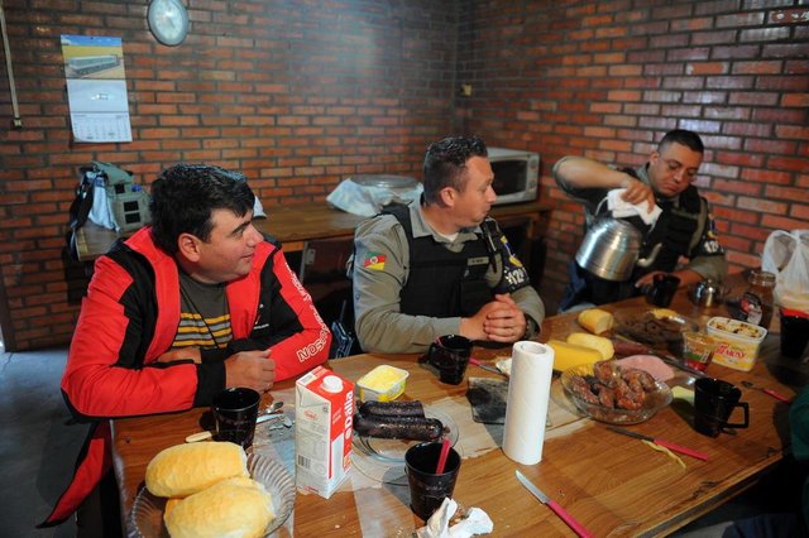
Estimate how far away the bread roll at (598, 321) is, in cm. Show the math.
Endpoints: (577, 321), (614, 321)
Real size ≈ 13.6 cm
Size in the image = 614 - 577 = 37 px
Focal length ≈ 540 px
Depth = focal length * real size / size in the image = 540 * 13.6 / 37 = 198.5 cm
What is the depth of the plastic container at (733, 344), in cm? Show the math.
Endpoints: (705, 324), (763, 340)
Real size ≈ 19.4 cm
Size in the image = sqrt((763 - 705)^2 + (340 - 324)^2) = 60 px
Depth = focal length * real size / size in the image = 540 * 19.4 / 60 = 174.6 cm
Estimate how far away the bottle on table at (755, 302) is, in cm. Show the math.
Endpoints: (766, 272), (751, 323)
Real size ≈ 20.5 cm
Size in the image = sqrt((766 - 751)^2 + (323 - 272)^2) = 53 px
Depth = focal length * real size / size in the image = 540 * 20.5 / 53 = 208.9 cm
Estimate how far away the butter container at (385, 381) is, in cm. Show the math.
Endpoints: (355, 383), (406, 383)
Real size ≈ 13.3 cm
Size in the image = 406 - 355 = 51 px
Depth = focal length * real size / size in the image = 540 * 13.3 / 51 = 140.8 cm
